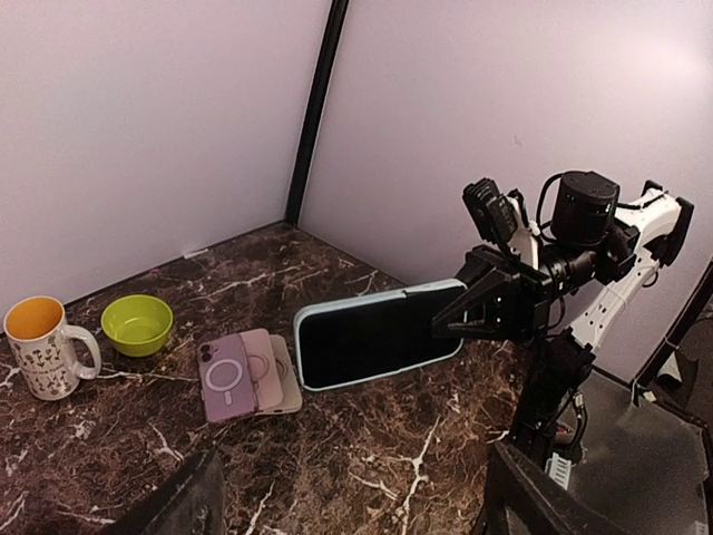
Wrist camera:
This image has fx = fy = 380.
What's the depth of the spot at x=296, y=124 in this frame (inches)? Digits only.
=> 36.6
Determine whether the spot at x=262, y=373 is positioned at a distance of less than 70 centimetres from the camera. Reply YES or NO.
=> YES
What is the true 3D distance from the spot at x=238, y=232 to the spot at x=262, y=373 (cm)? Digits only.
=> 50.1
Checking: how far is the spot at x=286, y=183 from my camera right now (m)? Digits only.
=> 1.007
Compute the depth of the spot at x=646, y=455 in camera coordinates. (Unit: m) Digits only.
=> 0.530
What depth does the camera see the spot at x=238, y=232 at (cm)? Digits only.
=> 92.9
